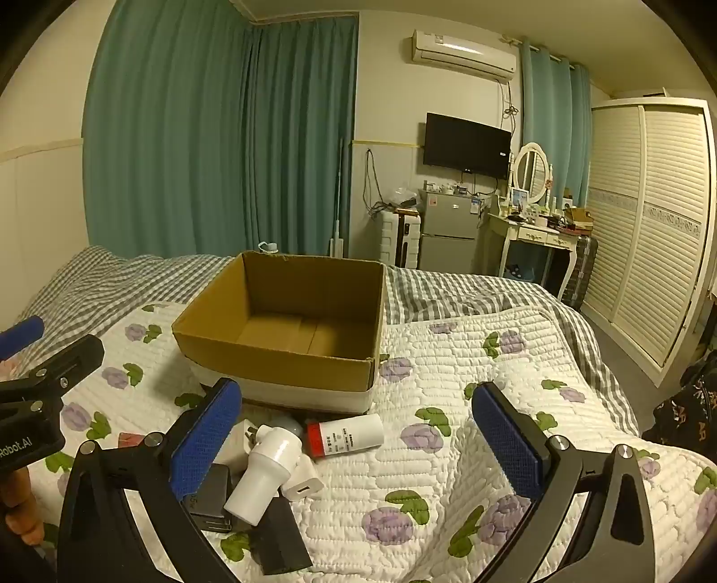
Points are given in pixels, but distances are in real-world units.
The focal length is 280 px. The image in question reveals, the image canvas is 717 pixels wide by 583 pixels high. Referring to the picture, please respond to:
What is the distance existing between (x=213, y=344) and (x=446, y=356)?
1.016 ft

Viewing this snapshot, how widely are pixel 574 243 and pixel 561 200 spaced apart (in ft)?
1.61

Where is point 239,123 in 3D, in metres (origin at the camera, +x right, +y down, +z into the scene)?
(-0.975, -1.454, 1.774)

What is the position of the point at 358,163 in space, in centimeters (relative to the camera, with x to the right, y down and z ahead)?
(0.6, -109.6, 201.9)

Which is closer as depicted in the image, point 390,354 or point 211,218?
point 390,354

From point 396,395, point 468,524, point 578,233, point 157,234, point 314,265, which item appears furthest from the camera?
point 578,233

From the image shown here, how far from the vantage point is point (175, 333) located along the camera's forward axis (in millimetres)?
244

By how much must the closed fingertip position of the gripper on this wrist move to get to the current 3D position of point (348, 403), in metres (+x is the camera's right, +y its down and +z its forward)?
(-0.011, 0.068, 0.142)

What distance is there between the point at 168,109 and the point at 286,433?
164.5 centimetres

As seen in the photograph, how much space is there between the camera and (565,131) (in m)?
1.59

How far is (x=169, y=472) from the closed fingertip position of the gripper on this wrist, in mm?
95

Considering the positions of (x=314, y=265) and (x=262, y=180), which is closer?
(x=314, y=265)

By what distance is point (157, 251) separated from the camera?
1182 millimetres

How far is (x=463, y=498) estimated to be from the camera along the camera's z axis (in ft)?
0.66

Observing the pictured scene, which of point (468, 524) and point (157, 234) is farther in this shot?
point (157, 234)

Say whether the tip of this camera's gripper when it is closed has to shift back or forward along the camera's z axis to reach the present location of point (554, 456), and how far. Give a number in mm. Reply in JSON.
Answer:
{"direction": "back", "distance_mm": 75}

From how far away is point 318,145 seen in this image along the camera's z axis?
2.00 m

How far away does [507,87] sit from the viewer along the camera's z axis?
5.211 feet

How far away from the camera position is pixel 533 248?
2046mm

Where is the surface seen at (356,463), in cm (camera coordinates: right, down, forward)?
(-0.1, 16.7, 25.0)

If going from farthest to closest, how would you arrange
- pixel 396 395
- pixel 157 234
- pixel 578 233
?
pixel 578 233 → pixel 157 234 → pixel 396 395

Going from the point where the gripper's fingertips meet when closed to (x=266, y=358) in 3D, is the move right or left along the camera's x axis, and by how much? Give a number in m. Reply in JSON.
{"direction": "left", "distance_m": 0.085}

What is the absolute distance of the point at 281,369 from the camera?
248mm

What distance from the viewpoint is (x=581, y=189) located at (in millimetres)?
1816

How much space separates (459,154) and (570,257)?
123.0cm

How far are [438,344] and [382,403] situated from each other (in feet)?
0.44

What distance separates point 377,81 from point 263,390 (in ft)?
7.76
